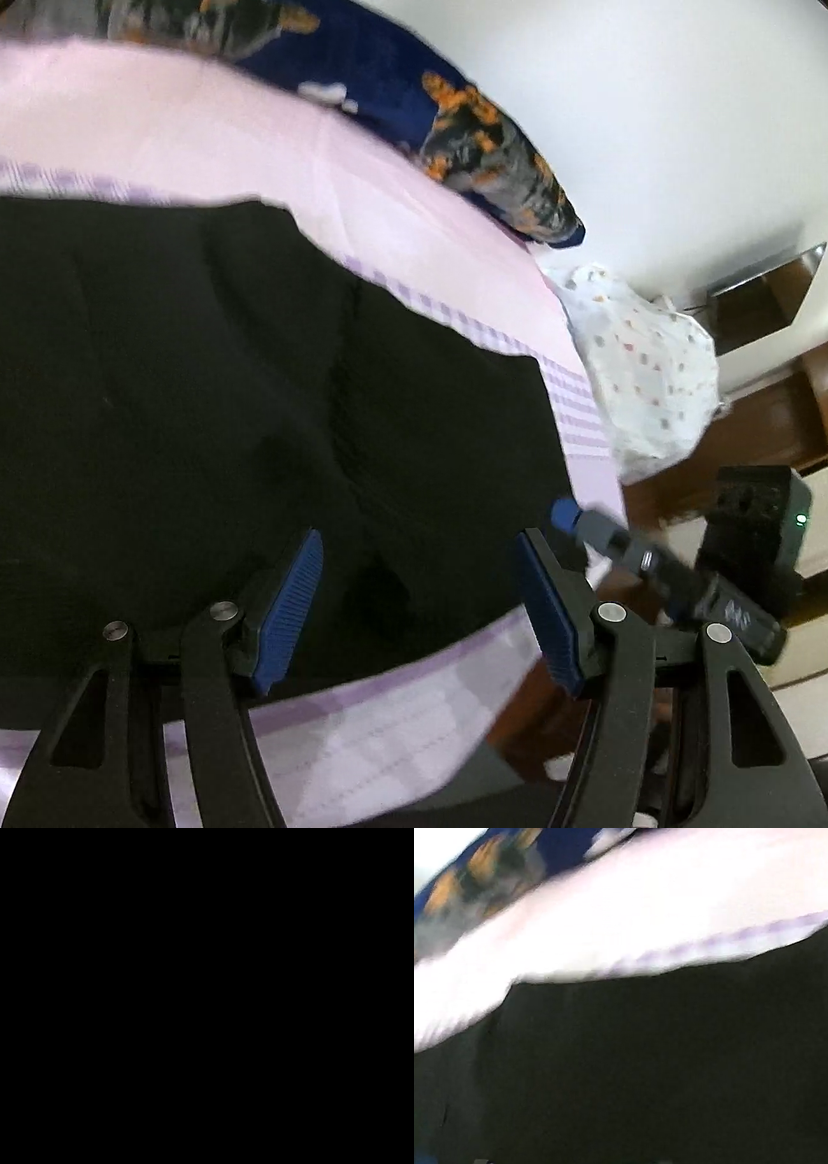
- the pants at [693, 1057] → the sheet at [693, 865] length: 0.226 metres
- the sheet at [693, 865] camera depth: 0.354 metres
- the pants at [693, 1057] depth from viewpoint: 0.207 metres
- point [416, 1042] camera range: 0.419 metres
